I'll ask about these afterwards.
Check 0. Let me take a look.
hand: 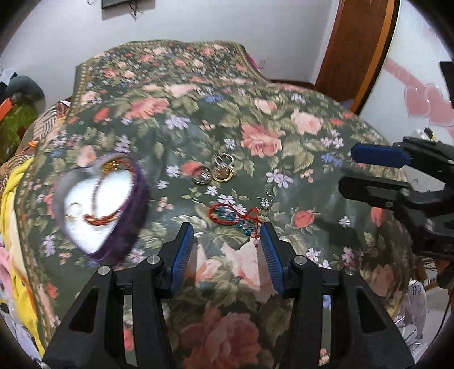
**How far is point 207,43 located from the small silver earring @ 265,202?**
Around 81.4 centimeters.

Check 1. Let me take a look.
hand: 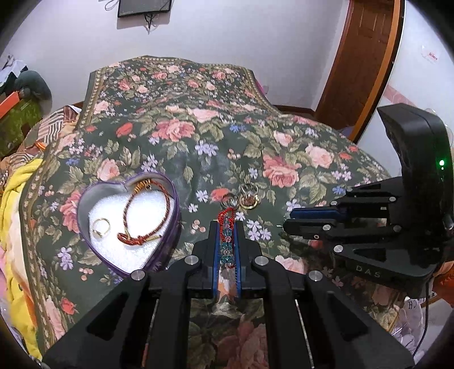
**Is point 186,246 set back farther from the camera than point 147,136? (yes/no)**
No.

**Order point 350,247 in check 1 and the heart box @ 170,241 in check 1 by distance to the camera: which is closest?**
Point 350,247 in check 1.

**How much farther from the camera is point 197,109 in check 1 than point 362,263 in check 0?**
17.8 centimeters.

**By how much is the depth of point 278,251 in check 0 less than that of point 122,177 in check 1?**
10.1 centimeters.

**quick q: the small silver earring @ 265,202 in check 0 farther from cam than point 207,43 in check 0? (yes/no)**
No.

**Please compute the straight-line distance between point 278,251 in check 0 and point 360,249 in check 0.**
Around 10.0 centimeters.

